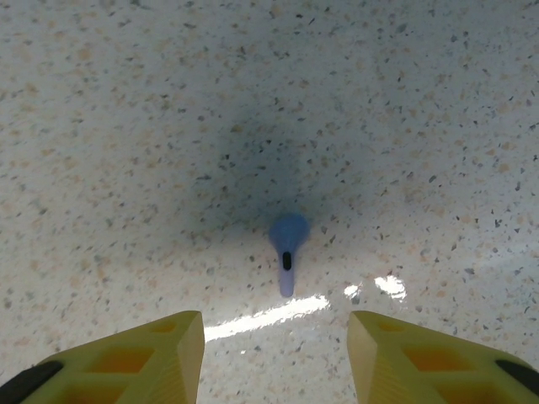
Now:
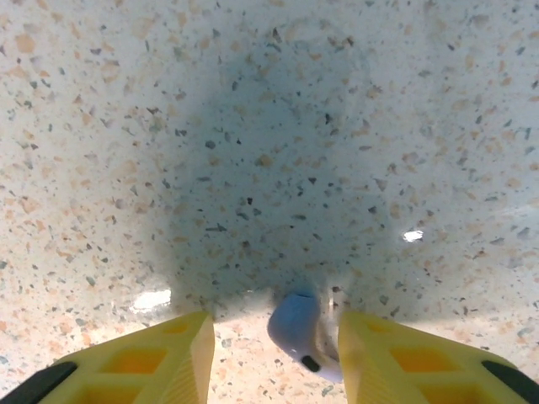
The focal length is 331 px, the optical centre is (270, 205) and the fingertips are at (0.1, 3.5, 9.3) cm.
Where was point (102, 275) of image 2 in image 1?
[118, 217]
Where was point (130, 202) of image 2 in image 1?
[144, 159]
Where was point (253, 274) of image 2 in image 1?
[230, 212]
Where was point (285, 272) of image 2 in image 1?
[253, 209]
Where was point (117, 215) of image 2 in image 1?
[134, 170]
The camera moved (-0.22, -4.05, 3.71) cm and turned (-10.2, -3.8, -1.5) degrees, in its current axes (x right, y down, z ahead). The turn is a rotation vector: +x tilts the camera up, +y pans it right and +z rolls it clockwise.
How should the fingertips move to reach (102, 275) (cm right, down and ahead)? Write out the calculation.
Match in image 1: (118, 217)
Lens distortion: small
Corrected for the turn = (118, 217) rotated by (10.2, 3.8, 1.5) degrees = (143, 155)
Parallax in y = 155 - 275 = -120 px
Pixels from centre = 155 - 205 = -50 px
Depth = (focal length * move down - pixels from centre * move ahead) / parallax = (331 * (-4.05) - (-50) * 3.71) / (-120) = (-1340.55 - (-185.5)) / (-120) = -1155.05 / (-120) = 9.6 cm
Right of the camera = (x - centre x) * depth / focal length = (102 - 270) * 9.6 / 331 = -4.9 cm
Down from the camera = (y - centre y) * depth / focal length = (275 - 205) * 9.6 / 331 = 2.0 cm
From the fingertips = (right, down, depth) - fingertips = (-4.9, 2.0, 9.6) - (0.1, 3.5, 9.3) = (-5.0, -1.5, 0.3) cm
If I closed now, would that point be between the fingertips? no
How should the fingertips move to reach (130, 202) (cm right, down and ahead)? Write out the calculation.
Match in image 1: (144, 159)
Lens distortion: small
Corrected for the turn = (144, 159) rotated by (10.2, 3.8, 1.5) degrees = (166, 95)
Parallax in y = 95 - 202 = -107 px
Pixels from centre = 95 - 205 = -110 px
Depth = (focal length * move down - pixels from centre * move ahead) / parallax = (331 * (-4.05) - (-110) * 3.71) / (-107) = (-1340.55 - (-408.1)) / (-107) = -932.45 / (-107) = 8.7 cm
Right of the camera = (x - centre x) * depth / focal length = (130 - 270) * 8.7 / 331 = -3.7 cm
Down from the camera = (y - centre y) * depth / focal length = (202 - 205) * 8.7 / 331 = -0.1 cm
From the fingertips = (right, down, depth) - fingertips = (-3.7, -0.1, 8.7) - (0.1, 3.5, 9.3) = (-3.8, -3.6, -0.6) cm
If I closed now, would that point be between the fingertips? no
